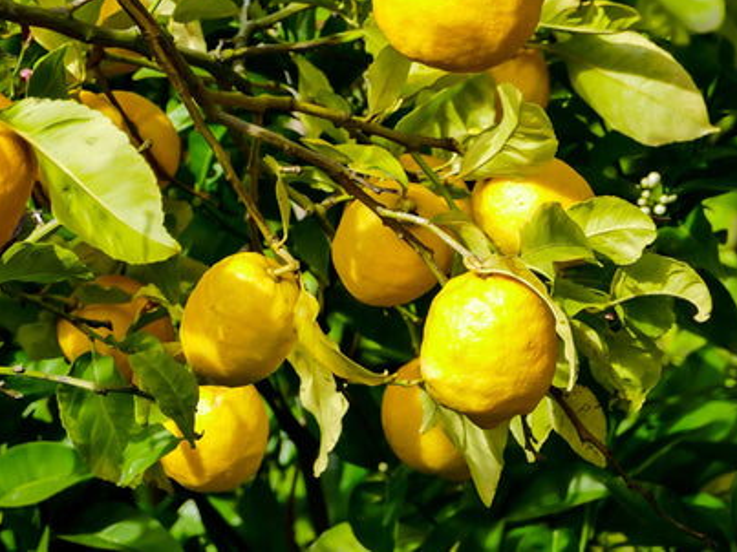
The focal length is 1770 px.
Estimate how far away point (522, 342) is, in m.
0.822
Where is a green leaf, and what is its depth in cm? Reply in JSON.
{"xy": [96, 180], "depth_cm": 76.9}
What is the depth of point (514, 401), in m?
0.835
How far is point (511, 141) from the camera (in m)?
0.907
